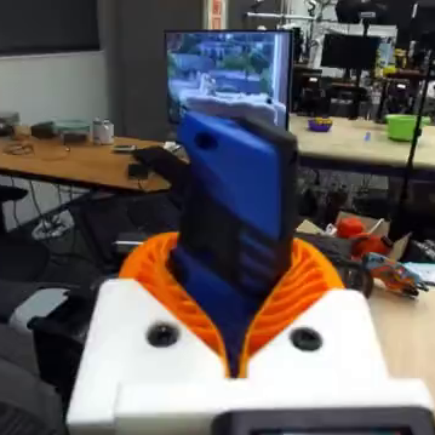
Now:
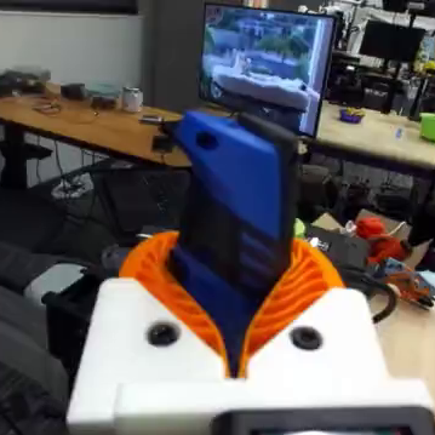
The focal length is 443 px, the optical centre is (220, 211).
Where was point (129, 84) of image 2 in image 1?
[98, 117]
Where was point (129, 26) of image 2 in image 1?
[92, 61]
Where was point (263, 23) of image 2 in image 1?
[223, 44]
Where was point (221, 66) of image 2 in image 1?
[187, 89]
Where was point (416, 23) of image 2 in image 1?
[370, 32]
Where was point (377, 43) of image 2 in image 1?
[336, 54]
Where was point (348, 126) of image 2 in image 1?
[318, 135]
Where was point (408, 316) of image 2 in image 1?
[396, 306]
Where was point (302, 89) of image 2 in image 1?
[268, 102]
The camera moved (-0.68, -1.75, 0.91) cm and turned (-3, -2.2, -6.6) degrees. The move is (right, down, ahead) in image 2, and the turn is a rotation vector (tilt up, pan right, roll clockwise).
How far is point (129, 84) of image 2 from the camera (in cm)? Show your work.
Same point in image 1: (98, 117)
Lens distortion: small
With the camera's turn undone = (98, 117) rotated by (3, 2.2, 6.6) degrees = (128, 81)
Disparity in y = 81 - 84 = -3 px, too small to triangulate
Estimated depth ≈ 315.6 cm
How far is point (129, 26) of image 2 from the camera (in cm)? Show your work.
Same point in image 1: (92, 61)
Lens distortion: small
With the camera's turn undone = (92, 61) rotated by (3, 2.2, 6.6) degrees = (127, 23)
Disparity in y = 23 - 26 = -3 px, too small to triangulate
Estimated depth ≈ 299.3 cm
